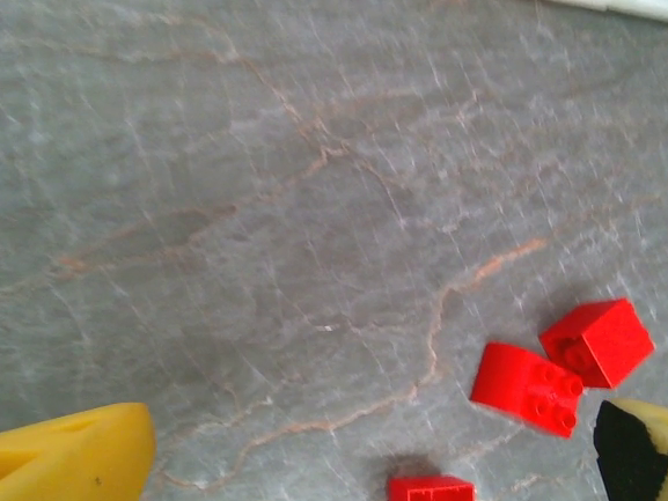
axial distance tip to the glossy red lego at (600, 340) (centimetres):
11.6
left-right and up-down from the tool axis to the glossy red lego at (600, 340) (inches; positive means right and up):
(4.5, -2.5)
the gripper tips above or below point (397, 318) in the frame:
below
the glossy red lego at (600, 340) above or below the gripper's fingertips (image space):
above
